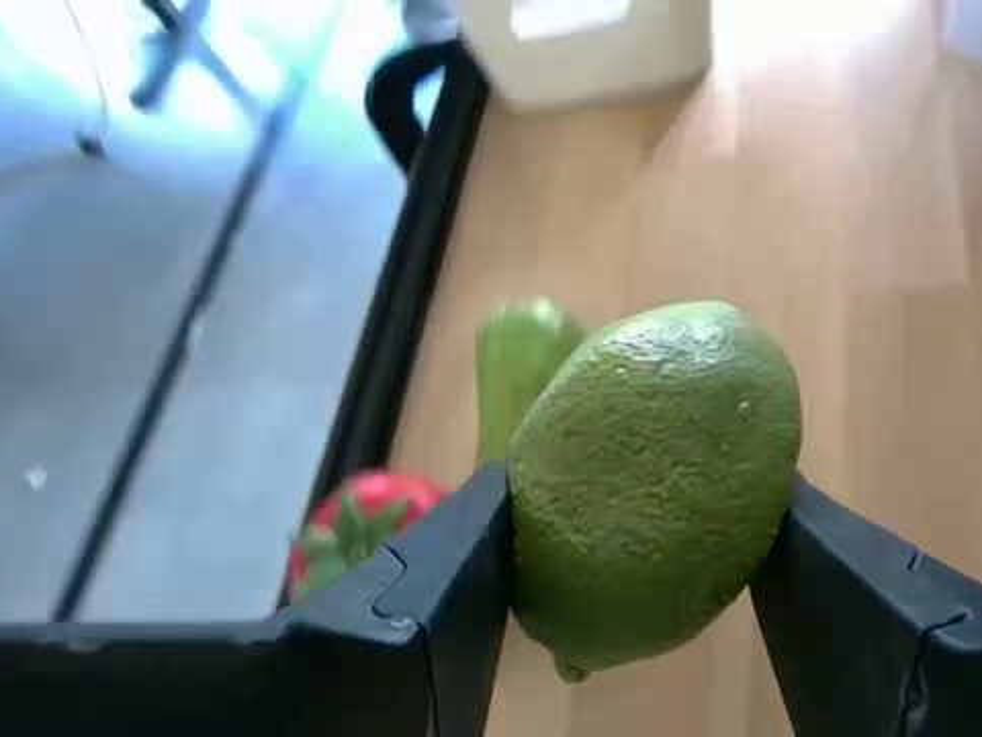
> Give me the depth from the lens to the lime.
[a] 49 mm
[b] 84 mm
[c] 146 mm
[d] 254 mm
b
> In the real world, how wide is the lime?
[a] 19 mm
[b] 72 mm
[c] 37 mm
c
